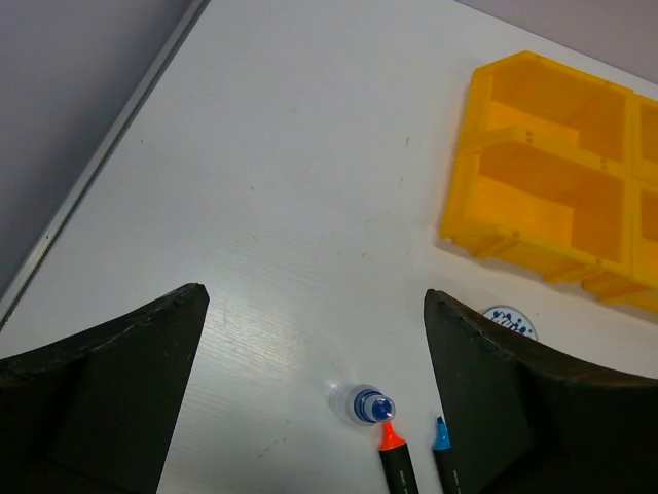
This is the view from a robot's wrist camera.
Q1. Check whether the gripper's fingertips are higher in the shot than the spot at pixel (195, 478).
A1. Yes

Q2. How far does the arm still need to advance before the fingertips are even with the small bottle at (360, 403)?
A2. 16 millimeters

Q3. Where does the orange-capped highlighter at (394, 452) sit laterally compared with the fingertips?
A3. 66 millimeters right

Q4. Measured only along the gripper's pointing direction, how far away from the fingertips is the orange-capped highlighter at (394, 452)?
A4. 9 millimeters

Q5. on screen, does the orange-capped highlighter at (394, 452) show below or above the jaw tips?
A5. Below

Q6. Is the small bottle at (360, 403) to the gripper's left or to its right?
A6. Right

